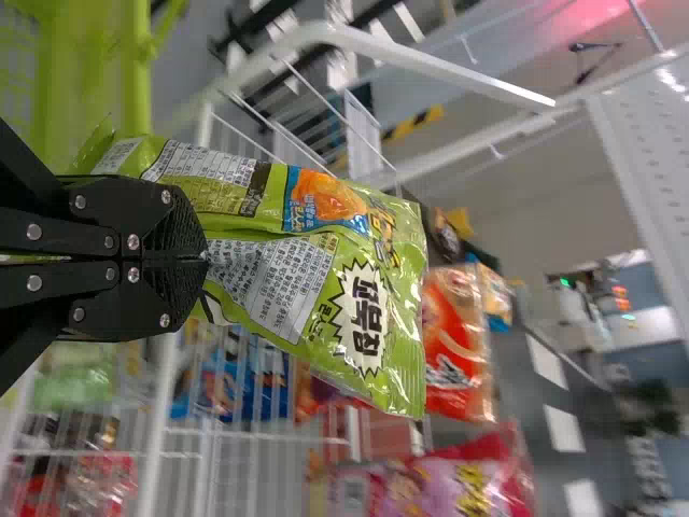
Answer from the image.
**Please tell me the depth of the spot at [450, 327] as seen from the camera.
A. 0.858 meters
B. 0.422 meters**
B

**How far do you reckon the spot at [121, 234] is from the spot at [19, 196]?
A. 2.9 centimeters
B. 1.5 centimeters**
A

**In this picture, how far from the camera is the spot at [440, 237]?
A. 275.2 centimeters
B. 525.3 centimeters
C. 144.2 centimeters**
C

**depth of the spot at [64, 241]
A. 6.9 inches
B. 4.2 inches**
B

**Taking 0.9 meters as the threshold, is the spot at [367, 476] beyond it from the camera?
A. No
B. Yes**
A

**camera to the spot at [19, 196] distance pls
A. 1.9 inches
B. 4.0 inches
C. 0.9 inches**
B

